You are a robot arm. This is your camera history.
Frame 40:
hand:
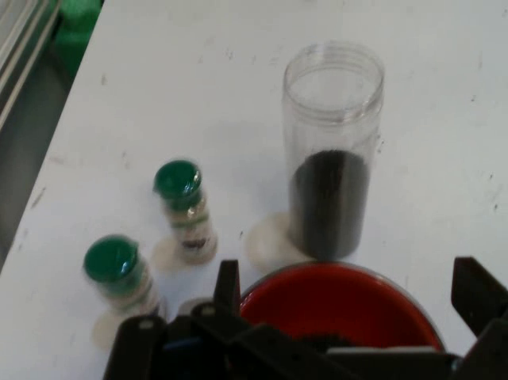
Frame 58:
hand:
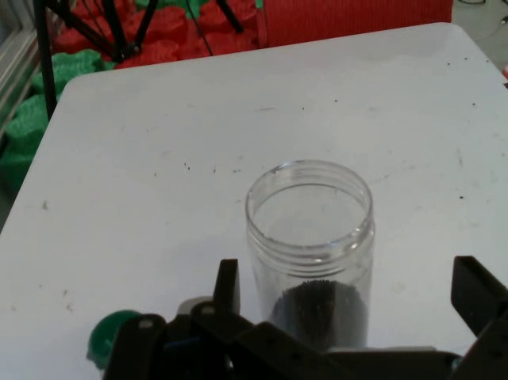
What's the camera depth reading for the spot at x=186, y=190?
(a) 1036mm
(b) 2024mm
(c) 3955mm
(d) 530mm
d
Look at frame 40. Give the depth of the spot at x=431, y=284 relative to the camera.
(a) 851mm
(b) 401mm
b
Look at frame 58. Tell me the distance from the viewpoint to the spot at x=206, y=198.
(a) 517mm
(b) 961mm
a
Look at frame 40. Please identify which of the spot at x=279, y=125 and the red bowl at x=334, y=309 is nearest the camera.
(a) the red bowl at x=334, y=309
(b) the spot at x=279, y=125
a
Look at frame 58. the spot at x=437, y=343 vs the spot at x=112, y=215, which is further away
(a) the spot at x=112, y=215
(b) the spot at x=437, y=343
a
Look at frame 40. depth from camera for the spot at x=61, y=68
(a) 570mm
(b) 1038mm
b
